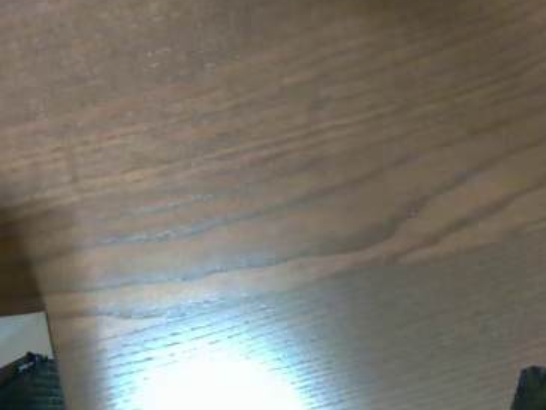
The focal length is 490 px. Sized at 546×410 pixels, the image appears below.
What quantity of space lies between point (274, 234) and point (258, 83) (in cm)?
8.5

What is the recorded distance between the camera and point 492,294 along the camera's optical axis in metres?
0.287

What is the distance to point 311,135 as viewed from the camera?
27.5cm

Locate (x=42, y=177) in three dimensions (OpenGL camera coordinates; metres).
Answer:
(-0.129, 0.015, -0.274)

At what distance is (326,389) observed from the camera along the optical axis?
29.1cm

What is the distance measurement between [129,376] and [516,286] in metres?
0.239

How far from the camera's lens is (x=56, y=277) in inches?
11.03

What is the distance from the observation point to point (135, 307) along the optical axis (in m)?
0.283

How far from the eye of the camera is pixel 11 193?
275 mm

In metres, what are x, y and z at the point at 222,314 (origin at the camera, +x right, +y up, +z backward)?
(-0.030, -0.065, -0.285)

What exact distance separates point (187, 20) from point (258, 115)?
0.208 ft

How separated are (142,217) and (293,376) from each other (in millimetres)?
130

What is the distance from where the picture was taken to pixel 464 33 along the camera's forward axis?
271 millimetres

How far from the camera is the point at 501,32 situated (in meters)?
0.272

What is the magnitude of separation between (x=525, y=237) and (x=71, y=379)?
28.3 cm

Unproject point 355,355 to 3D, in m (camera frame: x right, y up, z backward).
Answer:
(0.050, -0.091, -0.289)

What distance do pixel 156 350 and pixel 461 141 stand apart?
0.216m

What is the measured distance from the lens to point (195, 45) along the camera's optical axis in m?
0.269
